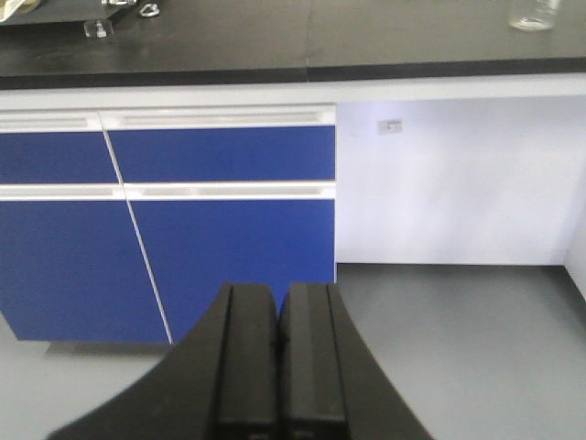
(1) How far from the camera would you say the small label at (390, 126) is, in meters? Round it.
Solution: 1.14 m
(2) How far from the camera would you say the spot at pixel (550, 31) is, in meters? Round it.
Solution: 0.73 m
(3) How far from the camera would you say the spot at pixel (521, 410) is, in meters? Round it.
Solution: 1.03 m
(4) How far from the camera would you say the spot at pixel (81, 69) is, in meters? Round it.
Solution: 0.73 m
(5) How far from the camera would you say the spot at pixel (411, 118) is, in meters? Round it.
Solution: 1.12 m
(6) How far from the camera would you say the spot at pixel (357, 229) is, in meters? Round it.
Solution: 1.33 m
